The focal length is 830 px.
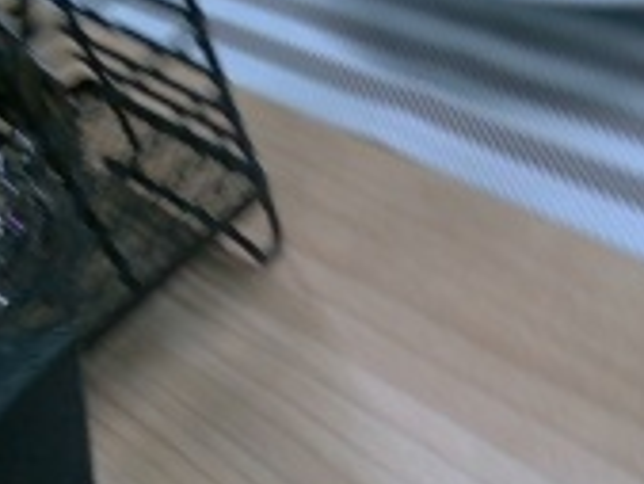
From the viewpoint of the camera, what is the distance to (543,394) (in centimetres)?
19.3

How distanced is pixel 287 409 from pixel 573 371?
0.07 m

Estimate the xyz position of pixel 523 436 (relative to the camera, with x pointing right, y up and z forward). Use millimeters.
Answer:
(47, -45, 187)

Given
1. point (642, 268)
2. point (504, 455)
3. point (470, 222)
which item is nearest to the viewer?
point (504, 455)

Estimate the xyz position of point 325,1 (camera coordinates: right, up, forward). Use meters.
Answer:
(0.002, 0.090, 0.322)

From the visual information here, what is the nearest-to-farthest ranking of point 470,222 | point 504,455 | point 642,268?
point 504,455, point 642,268, point 470,222

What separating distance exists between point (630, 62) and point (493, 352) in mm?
120

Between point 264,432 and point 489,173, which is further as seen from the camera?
point 489,173

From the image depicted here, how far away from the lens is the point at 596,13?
288mm

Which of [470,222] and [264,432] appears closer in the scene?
[264,432]

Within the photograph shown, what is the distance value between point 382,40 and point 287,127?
52 mm

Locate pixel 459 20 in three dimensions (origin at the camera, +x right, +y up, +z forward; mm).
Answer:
(49, 77, 299)

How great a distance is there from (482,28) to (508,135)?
57 millimetres

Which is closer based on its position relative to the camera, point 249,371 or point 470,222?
point 249,371

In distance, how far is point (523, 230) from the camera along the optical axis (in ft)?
0.74

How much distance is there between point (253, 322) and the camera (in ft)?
0.73

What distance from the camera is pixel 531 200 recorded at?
234mm

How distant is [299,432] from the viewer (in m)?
0.20

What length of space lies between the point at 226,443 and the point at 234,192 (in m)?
0.08

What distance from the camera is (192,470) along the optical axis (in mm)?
196

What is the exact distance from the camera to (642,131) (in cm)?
24.5

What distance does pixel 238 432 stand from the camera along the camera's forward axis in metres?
0.20

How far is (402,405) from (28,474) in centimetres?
12.9
